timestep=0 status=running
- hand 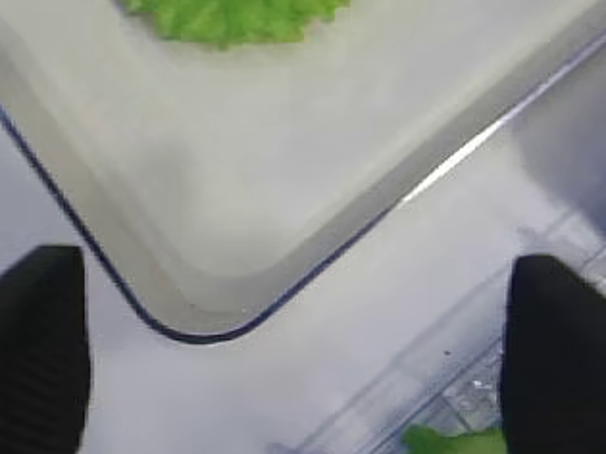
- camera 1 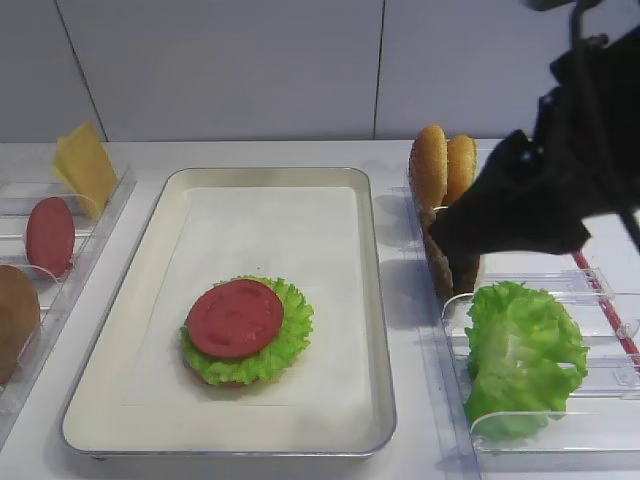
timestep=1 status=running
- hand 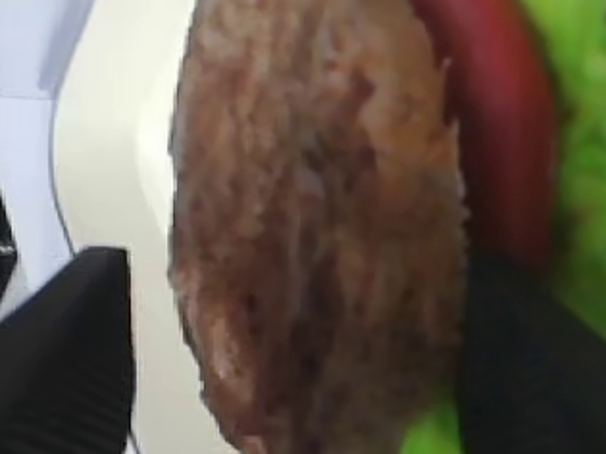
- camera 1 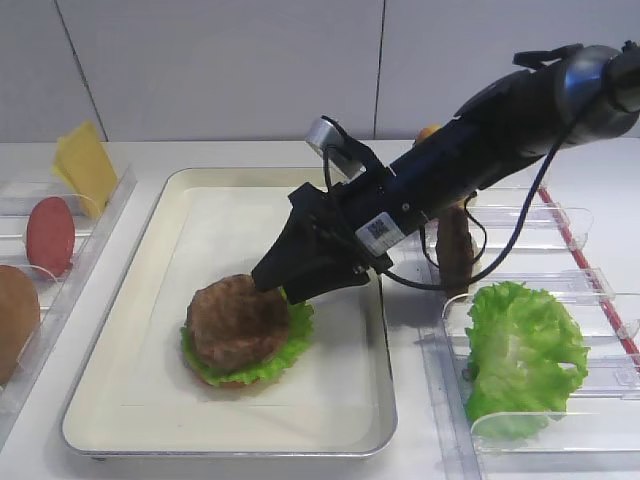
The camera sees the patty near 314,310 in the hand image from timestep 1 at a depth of 130 mm.
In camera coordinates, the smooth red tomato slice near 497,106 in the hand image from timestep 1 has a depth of 130 mm.
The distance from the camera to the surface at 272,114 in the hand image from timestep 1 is 138 mm.
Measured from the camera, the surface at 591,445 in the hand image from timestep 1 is 82 mm away.
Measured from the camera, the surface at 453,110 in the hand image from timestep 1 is 135 mm away.
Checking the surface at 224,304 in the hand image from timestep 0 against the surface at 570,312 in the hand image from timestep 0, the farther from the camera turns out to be the surface at 224,304 in the hand image from timestep 0.
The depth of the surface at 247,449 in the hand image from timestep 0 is 320 mm.
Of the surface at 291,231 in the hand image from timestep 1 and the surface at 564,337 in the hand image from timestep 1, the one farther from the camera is the surface at 291,231 in the hand image from timestep 1.
